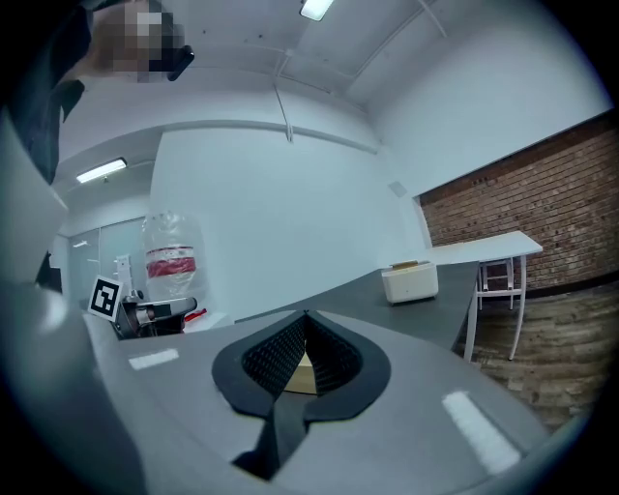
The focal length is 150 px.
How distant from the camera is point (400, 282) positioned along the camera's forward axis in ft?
1.566

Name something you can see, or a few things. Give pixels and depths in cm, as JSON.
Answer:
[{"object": "flat wooden box", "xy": [302, 380], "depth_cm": 22.5}]

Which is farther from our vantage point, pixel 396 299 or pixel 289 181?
pixel 289 181

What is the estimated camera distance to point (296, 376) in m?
0.231

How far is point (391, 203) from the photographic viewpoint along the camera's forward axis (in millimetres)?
1563

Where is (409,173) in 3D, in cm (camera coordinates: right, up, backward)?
(125.1, 89.1, -149.6)

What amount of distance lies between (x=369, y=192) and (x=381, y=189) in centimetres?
25.4

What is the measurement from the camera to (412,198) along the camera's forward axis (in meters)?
1.551

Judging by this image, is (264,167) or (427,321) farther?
(264,167)

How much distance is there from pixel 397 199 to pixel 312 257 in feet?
4.711

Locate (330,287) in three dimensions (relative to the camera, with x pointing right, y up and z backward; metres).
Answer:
(0.152, -0.306, -1.016)

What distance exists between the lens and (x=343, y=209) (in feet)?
3.930

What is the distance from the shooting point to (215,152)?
80.6 centimetres

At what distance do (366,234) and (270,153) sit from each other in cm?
105.1

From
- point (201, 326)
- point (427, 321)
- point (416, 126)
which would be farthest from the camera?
point (416, 126)

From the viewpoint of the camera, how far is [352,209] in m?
1.245

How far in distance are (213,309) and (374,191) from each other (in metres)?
1.734

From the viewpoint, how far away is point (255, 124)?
3.082 ft
